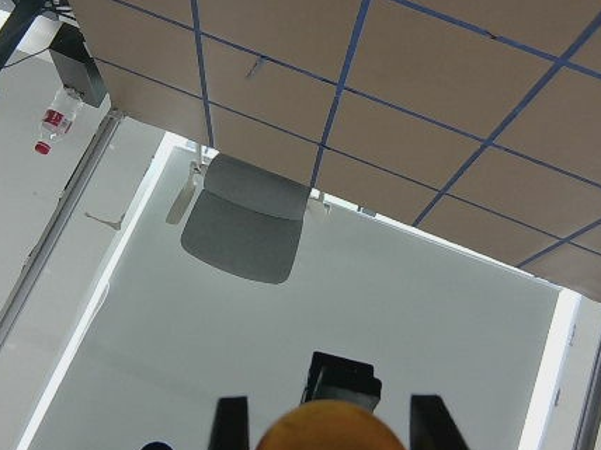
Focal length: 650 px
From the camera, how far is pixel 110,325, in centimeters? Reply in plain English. Relative to the camera, pixel 110,325 sits at a depth of 239.9 centimeters.
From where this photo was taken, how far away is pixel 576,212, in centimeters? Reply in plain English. The camera sees pixel 576,212 at a depth of 110.7 centimeters.
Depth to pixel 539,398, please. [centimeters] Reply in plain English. From the viewpoint of this photo, pixel 539,398 is 234.7 centimeters away.
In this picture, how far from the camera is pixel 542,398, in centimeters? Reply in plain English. From the viewpoint of this photo, pixel 542,398 is 234.4 centimeters away.
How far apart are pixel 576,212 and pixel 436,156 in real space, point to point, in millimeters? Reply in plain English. The distance from pixel 576,212 to pixel 436,156 is 252 millimeters.
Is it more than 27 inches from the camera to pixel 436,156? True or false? True.
